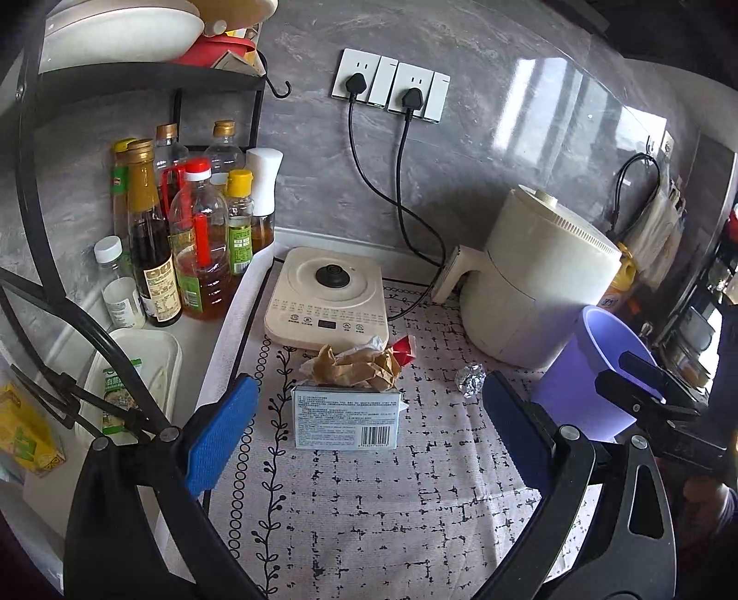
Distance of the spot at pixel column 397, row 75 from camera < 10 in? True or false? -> false
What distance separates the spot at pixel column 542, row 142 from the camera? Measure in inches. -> 15.9 in
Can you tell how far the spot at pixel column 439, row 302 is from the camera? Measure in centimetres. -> 48.9 cm
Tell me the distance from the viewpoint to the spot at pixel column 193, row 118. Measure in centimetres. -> 34.5 cm
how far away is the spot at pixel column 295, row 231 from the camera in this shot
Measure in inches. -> 20.0 in
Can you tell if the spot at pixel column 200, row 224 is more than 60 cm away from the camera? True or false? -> false
